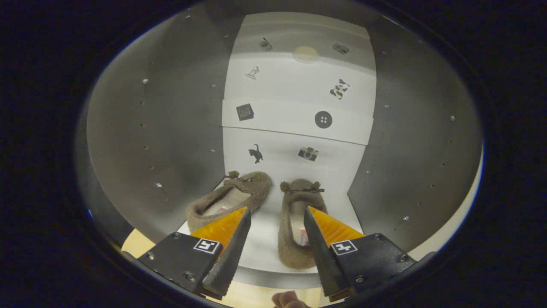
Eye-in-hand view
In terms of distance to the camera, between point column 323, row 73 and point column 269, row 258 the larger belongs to point column 323, row 73.
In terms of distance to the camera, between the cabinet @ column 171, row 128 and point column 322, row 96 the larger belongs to point column 322, row 96.
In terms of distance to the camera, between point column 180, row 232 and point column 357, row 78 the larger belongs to point column 357, row 78.
